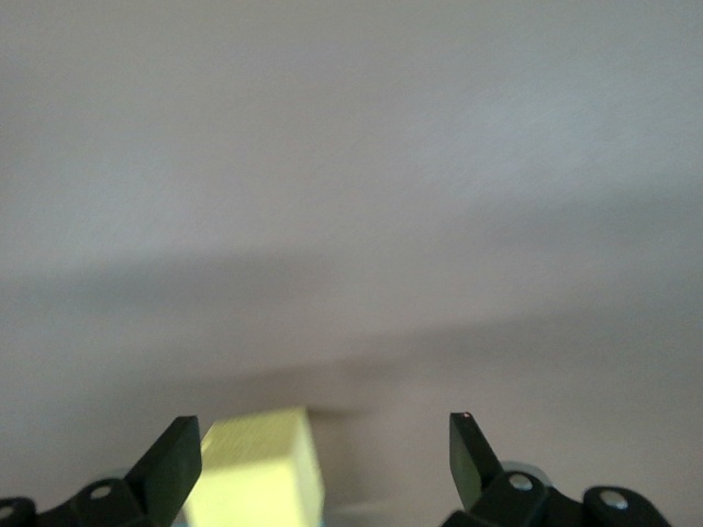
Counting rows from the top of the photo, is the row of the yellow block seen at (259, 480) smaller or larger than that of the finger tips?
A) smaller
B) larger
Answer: B)
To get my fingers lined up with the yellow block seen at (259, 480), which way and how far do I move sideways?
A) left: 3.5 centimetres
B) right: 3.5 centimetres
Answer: A)
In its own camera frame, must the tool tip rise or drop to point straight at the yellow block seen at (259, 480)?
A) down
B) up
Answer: A)
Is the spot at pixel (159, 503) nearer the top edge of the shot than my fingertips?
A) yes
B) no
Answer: B)
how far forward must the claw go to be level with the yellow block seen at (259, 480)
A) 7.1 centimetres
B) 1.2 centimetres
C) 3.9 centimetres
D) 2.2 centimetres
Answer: C)
